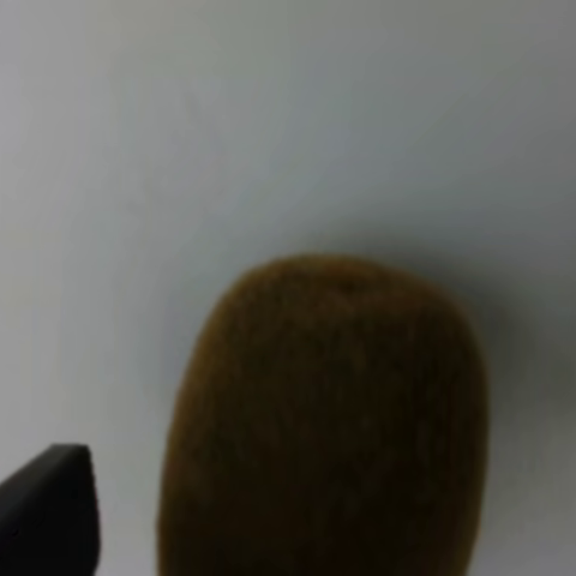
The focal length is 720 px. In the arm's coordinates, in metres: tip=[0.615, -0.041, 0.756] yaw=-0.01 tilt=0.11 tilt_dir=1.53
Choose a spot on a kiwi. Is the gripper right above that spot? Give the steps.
Kiwi: at (325, 420)
Spot straight below the gripper: (353, 478)
Offset right in the image ≈ -0.004 m
Offset up in the image ≈ 0.010 m
Image right, in the arm's axes = (cos(yaw), sin(yaw)) = (cos(-0.01), sin(-0.01)) = (1.000, -0.010)
Image up, in the arm's axes = (-sin(yaw), cos(yaw)) = (0.010, 1.000)
Move = offset right × image right + offset up × image up = -0.004 × (1.000, -0.010) + 0.010 × (0.010, 1.000) = (-0.004, 0.010) m
Target = tip + move = (0.615, -0.041) + (-0.004, 0.010) = (0.611, -0.031) m
Length of the move = √((-0.004)² + 0.010²) = 0.011 m
Lined up (within 0.02 m)? 0.011 < 0.02, so yes
